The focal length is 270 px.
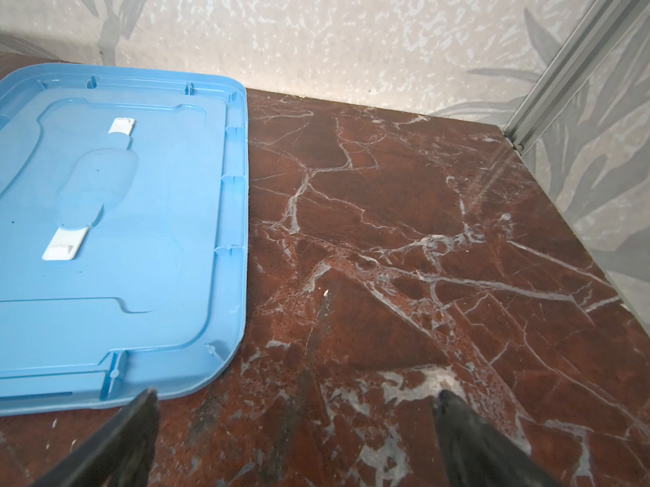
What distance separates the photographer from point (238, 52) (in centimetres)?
36.4

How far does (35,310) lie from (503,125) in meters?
0.580

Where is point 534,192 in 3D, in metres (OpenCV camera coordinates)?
(0.224, -0.051, 0.329)

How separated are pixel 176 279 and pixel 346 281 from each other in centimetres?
11.9

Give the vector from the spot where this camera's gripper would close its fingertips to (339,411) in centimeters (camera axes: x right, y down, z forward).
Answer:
(1.9, 3.7, 6.1)

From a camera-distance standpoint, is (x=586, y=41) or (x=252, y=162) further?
(x=586, y=41)

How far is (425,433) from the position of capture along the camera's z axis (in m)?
0.159

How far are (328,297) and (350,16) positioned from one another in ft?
1.106

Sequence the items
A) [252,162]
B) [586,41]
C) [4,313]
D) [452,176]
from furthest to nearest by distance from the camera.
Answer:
[586,41]
[452,176]
[252,162]
[4,313]

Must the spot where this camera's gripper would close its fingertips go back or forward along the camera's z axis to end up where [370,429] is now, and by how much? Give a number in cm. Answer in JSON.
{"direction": "forward", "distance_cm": 6.0}

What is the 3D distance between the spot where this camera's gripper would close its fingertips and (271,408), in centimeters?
6.6

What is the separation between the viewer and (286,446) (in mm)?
139

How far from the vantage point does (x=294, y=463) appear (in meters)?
0.136

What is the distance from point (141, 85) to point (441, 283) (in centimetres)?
37.1

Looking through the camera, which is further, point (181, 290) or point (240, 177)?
point (240, 177)

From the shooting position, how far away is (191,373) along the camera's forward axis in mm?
142

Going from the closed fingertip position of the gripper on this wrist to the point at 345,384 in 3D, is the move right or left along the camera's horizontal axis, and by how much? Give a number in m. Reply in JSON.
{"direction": "right", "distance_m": 0.023}

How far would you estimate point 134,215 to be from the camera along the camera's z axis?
19.3 centimetres

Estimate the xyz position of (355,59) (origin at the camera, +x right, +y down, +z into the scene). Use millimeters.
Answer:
(38, -235, 382)

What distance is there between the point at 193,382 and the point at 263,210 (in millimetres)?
136

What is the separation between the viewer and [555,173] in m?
0.413

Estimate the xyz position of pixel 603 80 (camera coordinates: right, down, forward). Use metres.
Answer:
(0.322, -0.179, 0.367)

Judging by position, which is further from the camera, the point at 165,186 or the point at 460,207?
the point at 460,207

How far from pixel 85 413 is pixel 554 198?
0.530 metres

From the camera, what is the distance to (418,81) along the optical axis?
0.408 m

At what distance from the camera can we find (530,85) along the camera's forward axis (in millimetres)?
420

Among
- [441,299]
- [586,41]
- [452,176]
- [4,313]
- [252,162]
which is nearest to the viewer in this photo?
[4,313]
